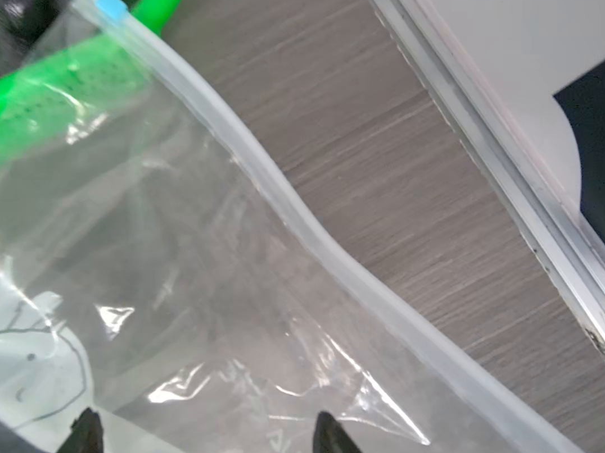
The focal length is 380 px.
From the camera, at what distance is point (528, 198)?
0.281m

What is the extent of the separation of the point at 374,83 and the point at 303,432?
21.7 centimetres

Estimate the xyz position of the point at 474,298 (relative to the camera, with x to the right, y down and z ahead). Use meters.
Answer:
(0.100, 0.040, 0.263)

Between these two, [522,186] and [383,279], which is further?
[522,186]

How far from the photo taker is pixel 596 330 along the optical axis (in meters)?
0.271

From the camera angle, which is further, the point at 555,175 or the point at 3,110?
the point at 555,175

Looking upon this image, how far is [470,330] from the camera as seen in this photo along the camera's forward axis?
0.259 meters

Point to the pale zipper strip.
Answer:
(306, 219)

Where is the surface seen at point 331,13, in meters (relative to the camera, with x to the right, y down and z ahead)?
(0.019, -0.147, 0.288)

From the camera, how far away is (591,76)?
0.285 meters

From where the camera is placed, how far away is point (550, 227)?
280mm

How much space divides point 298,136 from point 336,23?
0.088 metres

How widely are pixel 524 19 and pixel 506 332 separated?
200 mm

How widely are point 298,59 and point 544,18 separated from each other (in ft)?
0.532

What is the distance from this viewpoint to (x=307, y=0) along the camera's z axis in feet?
0.944

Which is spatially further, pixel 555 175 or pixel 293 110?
pixel 555 175

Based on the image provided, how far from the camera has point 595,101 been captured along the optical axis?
28.9cm

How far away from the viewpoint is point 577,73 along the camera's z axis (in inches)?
11.47
